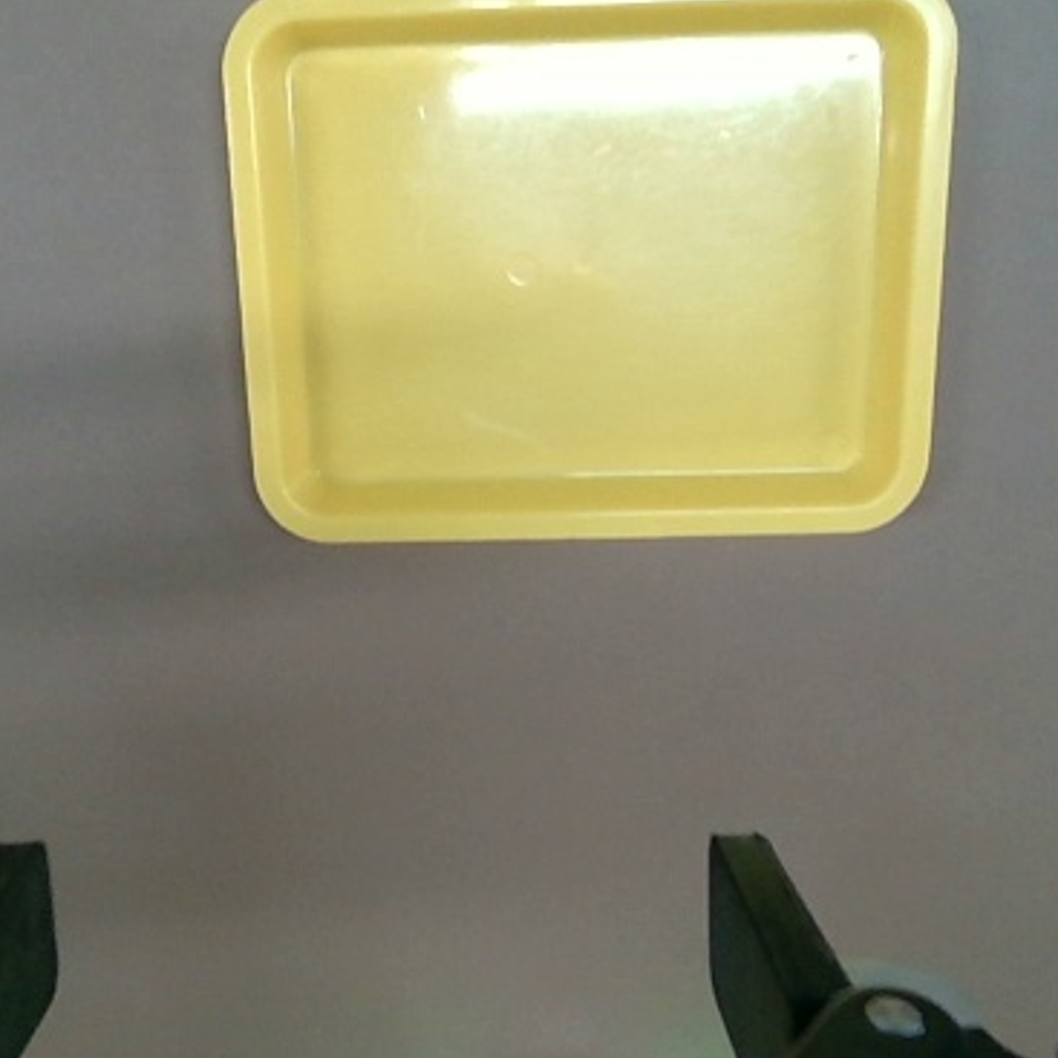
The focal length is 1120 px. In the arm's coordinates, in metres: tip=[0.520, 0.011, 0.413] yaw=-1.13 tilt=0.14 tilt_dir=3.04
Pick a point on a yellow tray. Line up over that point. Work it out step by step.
Yellow tray: pixel (263, 246)
Spot straight below the gripper: (484, 377)
Gap right in the picture ~ -0.105 m
Gap up in the picture ~ 0.068 m
Picture right, in the arm's axes = (cos(yaw), sin(yaw)) = (cos(-1.13), sin(-1.13)) = (0.427, -0.904)
Picture up, in the arm's axes = (-sin(yaw), cos(yaw)) = (0.904, 0.427)
Move = gap right * picture right + gap up * picture up = -0.105 * (0.427, -0.904) + 0.068 * (0.904, 0.427) = (0.017, 0.124) m
New position = tip + move = (0.520, 0.011) + (0.017, 0.124) = (0.537, 0.135) m
Length of the move = sqrt(0.017**2 + 0.124**2) = 0.125 m
Lined up to begin with (within 0.02 m)? 0.125 >= 0.02, so no
